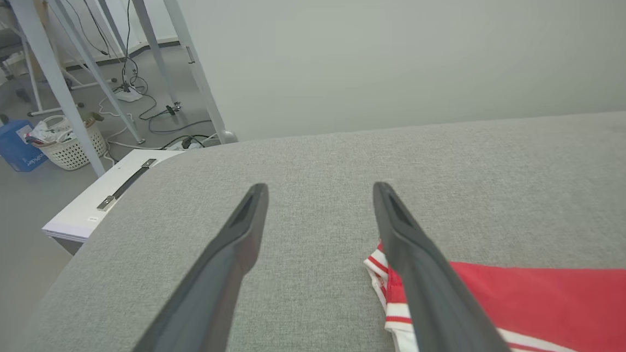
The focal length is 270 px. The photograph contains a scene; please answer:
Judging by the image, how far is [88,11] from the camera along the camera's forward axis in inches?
75.20

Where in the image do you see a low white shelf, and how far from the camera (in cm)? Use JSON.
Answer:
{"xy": [99, 195], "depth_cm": 67.7}

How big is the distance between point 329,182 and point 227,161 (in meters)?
0.17

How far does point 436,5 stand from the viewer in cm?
46.6

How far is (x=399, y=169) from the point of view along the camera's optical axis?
1.037 feet

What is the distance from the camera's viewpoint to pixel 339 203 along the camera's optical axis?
28.6 cm

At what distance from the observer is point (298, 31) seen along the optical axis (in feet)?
1.70

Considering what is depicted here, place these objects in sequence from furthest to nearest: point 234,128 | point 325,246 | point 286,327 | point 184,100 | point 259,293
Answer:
point 184,100 > point 234,128 > point 325,246 > point 259,293 > point 286,327

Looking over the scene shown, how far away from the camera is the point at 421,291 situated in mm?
68

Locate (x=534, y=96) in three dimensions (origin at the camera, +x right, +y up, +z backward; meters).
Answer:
(0.474, 0.170, -0.558)

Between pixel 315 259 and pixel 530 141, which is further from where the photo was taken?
pixel 530 141

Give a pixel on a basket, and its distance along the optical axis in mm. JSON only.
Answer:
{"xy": [71, 144], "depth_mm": 1072}

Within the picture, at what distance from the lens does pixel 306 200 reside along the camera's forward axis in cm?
29.6

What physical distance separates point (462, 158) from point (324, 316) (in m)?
0.24

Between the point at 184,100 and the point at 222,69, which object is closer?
the point at 222,69

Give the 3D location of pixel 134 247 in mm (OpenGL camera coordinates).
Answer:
(-198, -79, -289)

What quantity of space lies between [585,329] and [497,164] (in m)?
0.18

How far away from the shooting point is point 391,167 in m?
0.32

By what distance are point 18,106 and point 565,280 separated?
9.831ft
